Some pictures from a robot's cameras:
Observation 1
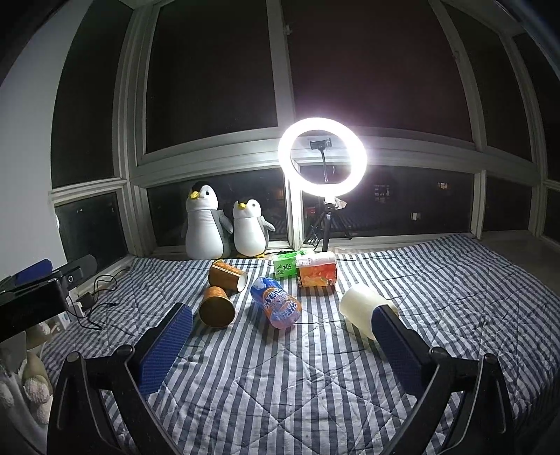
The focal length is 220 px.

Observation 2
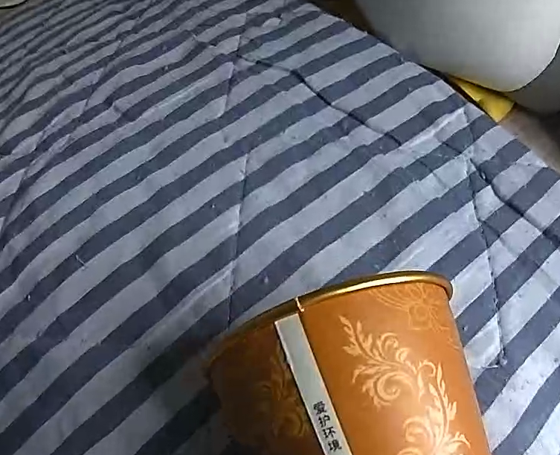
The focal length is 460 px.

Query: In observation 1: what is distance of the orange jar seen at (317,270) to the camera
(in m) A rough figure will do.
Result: ~0.51 m.
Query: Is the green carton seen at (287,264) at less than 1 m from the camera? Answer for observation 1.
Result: Yes.
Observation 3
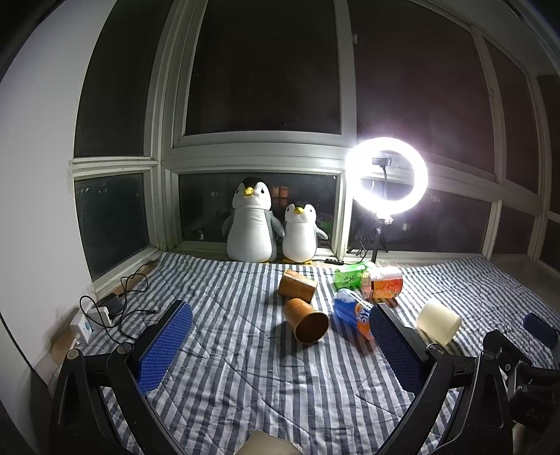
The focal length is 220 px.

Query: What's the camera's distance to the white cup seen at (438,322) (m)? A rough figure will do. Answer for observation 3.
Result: ~0.34 m.
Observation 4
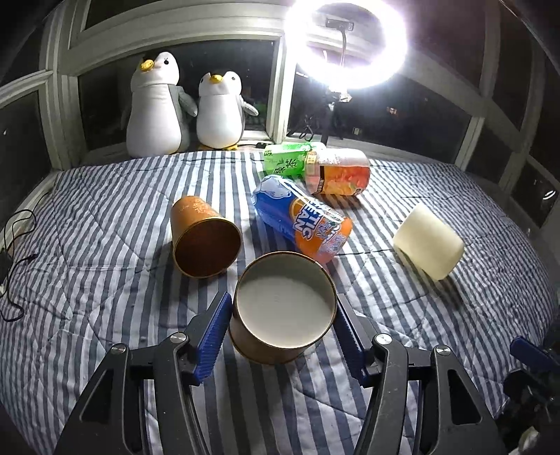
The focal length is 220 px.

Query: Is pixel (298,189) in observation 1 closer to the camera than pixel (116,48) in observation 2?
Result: No.
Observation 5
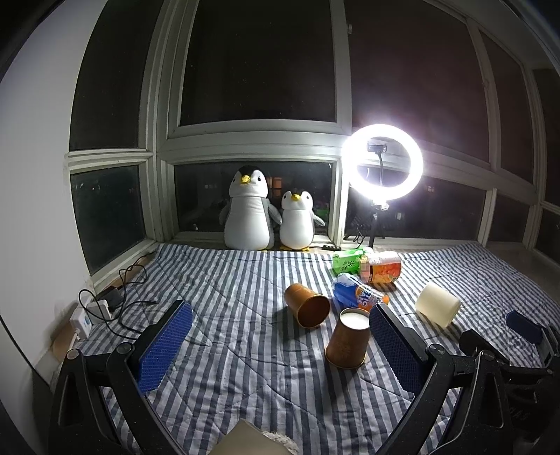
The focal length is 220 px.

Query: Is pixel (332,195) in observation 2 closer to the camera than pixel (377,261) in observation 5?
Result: Yes.
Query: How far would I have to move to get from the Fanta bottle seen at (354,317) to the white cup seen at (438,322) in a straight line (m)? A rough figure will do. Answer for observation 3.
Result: ~0.19 m.
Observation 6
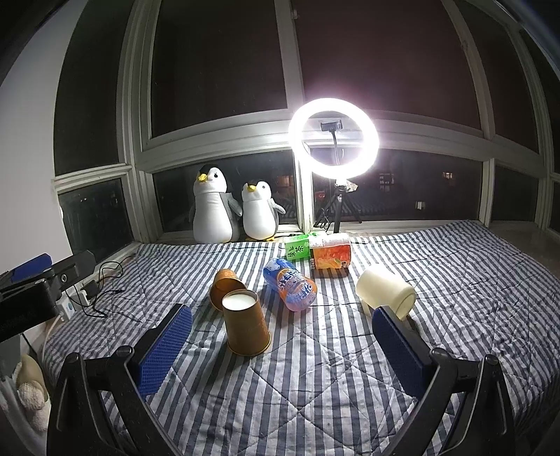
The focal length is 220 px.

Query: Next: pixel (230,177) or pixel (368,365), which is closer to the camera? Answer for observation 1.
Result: Pixel (368,365).
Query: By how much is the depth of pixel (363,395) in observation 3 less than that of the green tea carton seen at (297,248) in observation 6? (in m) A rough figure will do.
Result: 0.32 m.
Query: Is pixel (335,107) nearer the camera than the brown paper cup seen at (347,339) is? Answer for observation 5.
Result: No.
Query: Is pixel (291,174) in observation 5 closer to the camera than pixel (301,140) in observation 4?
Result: No.
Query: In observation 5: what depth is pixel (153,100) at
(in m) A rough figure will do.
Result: ~0.61 m.
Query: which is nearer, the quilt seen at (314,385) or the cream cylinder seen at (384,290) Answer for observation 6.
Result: The quilt.
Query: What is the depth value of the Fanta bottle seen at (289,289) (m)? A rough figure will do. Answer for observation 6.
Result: ~0.37 m.
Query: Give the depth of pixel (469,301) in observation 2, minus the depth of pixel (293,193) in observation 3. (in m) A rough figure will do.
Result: -0.64 m.
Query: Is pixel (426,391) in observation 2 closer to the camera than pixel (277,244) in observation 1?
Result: Yes.
